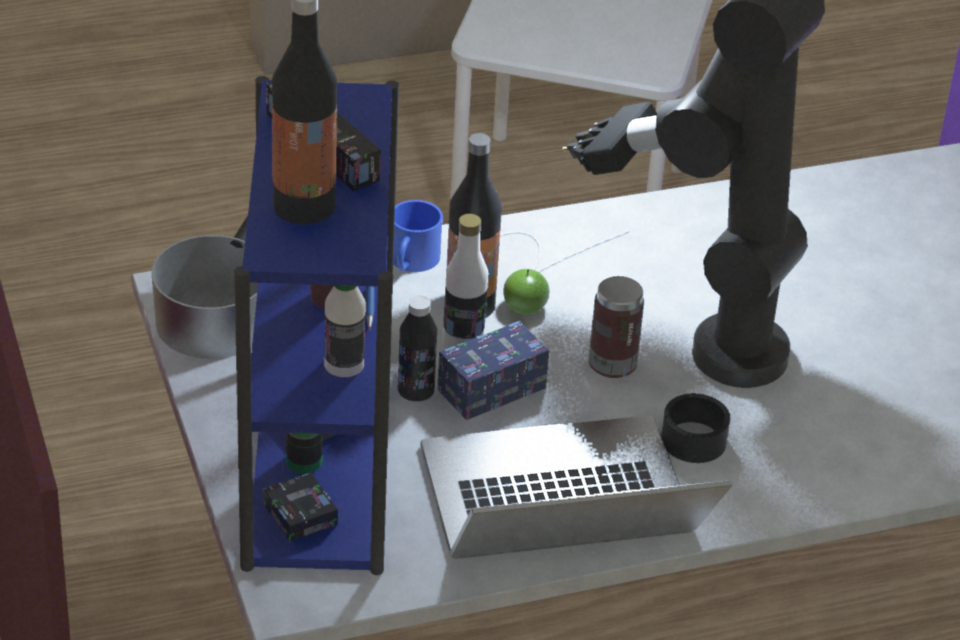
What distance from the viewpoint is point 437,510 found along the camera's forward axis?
3325 millimetres

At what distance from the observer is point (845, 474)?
342.4 centimetres

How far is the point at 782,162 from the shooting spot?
3.350 metres

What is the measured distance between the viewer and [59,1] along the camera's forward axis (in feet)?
18.016

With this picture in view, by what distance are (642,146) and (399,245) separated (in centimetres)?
45.1

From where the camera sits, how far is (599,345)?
3523 millimetres

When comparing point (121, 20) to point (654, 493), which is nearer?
point (654, 493)

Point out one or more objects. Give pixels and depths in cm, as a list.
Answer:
- marker (369, 305): 323.6 cm

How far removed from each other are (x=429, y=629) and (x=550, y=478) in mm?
798

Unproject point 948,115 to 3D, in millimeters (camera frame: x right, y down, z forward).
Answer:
(880, -384, 4646)

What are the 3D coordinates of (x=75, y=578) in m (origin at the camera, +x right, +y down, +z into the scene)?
(-0.677, 0.433, 4.140)

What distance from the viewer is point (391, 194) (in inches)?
131.23

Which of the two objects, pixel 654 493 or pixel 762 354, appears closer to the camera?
pixel 654 493

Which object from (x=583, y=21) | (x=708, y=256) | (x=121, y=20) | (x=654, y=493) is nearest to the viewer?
(x=654, y=493)

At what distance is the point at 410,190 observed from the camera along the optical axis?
5.016 metres

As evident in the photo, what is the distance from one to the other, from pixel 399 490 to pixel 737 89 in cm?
70.5

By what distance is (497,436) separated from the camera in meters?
3.432

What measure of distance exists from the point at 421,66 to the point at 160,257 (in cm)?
187.6
